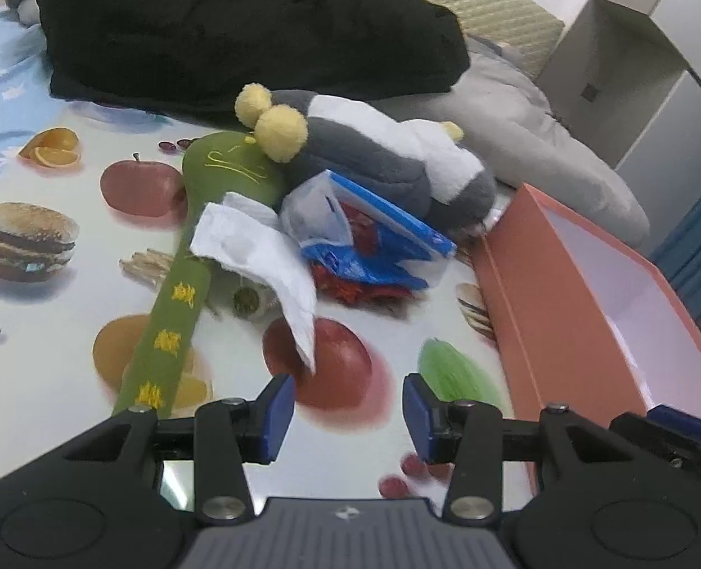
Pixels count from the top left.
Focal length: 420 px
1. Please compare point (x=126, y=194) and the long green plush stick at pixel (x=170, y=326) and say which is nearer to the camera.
long green plush stick at pixel (x=170, y=326)
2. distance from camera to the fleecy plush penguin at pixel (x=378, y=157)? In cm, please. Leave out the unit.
37.3
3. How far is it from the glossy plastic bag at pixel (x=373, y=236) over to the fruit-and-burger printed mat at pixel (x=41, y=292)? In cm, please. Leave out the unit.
26.7
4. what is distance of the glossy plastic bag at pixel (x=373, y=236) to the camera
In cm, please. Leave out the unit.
36.0
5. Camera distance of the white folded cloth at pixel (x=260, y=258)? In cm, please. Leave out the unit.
28.9
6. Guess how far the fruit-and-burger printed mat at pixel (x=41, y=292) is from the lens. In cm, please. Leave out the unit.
22.8
